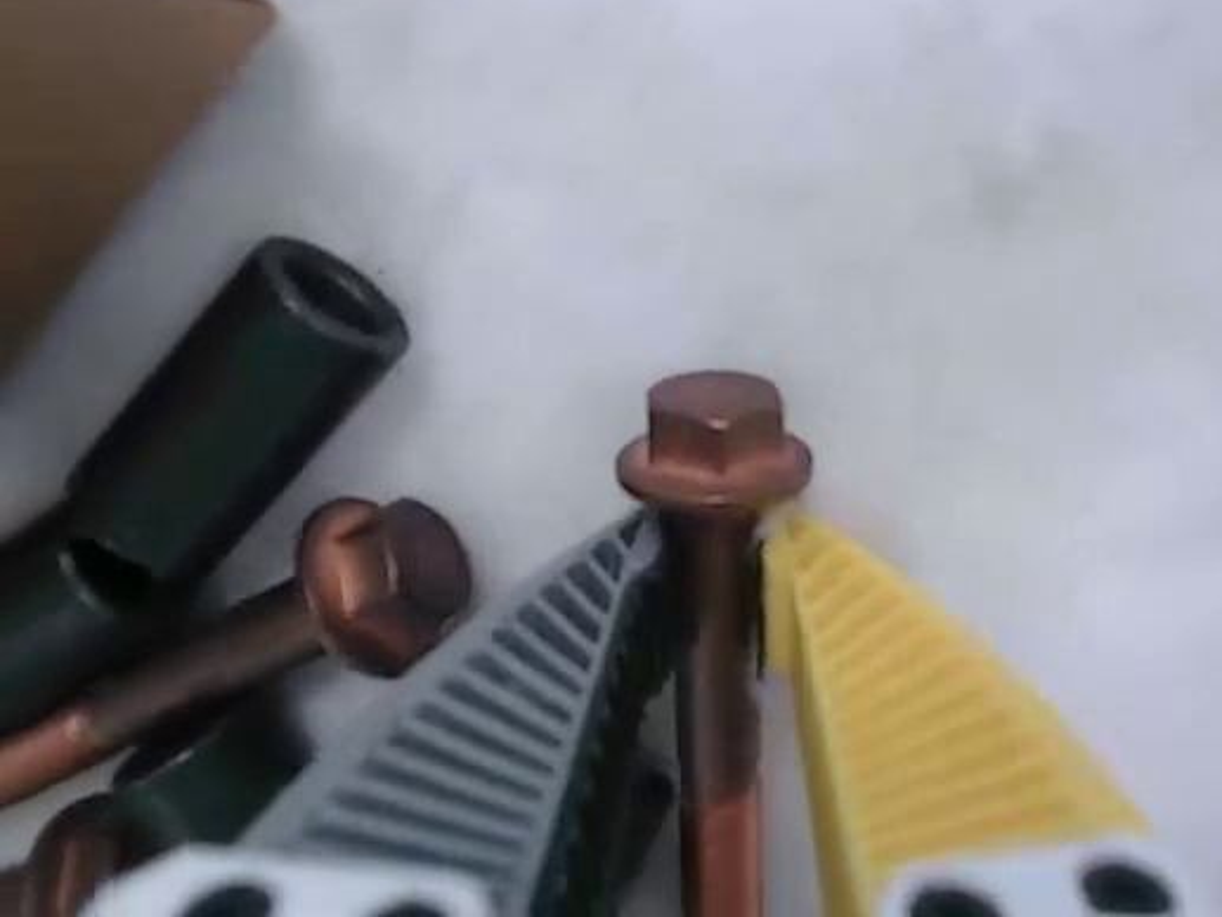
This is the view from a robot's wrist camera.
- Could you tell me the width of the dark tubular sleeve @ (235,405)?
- 0.7 inches
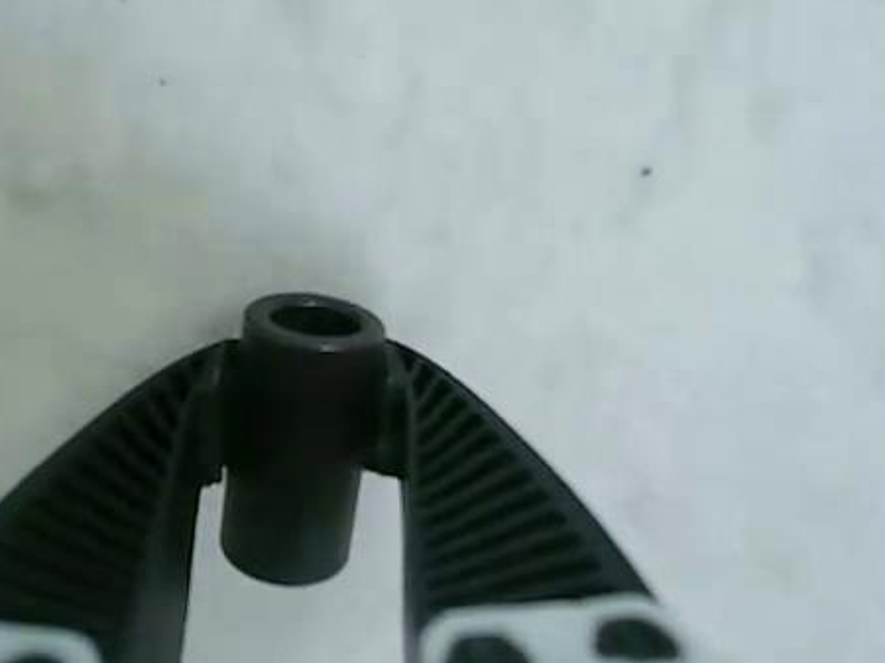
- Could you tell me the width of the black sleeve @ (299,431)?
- 0.7 inches
